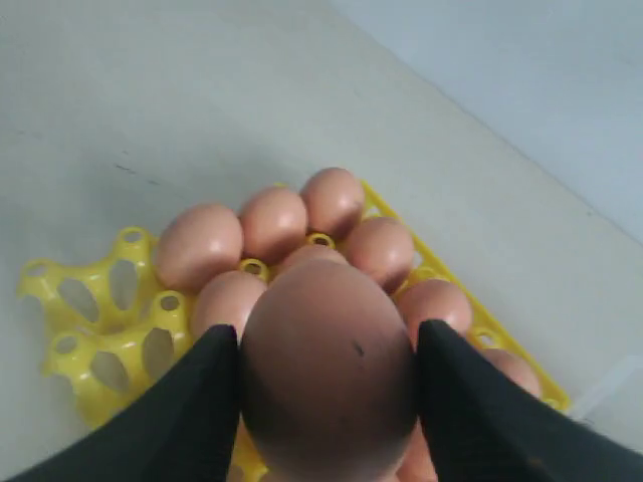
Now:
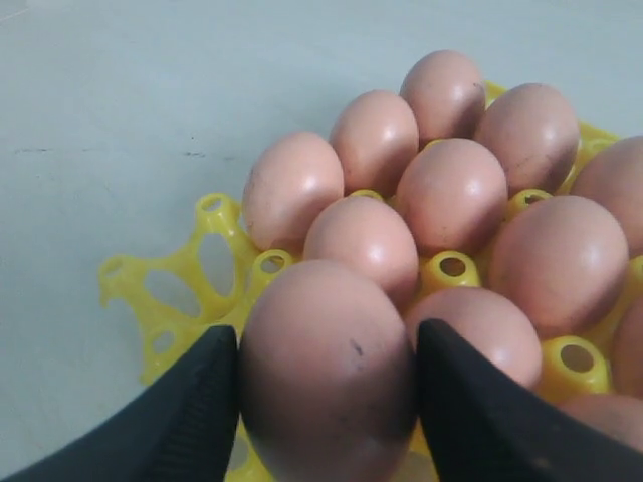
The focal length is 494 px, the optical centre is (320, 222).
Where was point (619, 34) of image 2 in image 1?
[484, 171]
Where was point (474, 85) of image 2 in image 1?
[355, 203]
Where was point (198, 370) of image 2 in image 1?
on the gripper
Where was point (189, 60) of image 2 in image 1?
[139, 73]
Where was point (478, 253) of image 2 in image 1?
hidden
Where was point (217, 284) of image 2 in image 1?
[116, 298]
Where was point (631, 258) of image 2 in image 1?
hidden
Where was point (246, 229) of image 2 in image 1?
[155, 266]
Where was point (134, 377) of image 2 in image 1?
[24, 359]
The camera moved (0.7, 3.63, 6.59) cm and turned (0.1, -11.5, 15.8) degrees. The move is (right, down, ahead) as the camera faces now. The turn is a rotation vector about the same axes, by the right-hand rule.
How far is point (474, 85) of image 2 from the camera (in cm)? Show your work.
Same point in image 1: (355, 203)
Lens distortion: small
With the camera's turn undone = (355, 203) rotated by (-0.1, 11.5, -15.8) degrees = (449, 180)
Parallax in y = 180 - 85 = 95 px
Pixels from centre = 180 - 222 = -42 px
Depth = (focal length * move down - pixels from centre * move ahead) / parallax = (494 * 3.63 - (-42) * 6.59) / 95 = (1793.22 - (-276.78)) / 95 = 2070 / 95 = 21.8 cm
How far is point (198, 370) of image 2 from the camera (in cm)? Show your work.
Same point in image 1: it moves with the camera, so can't triangulate
Estimated depth: about 9.3 cm
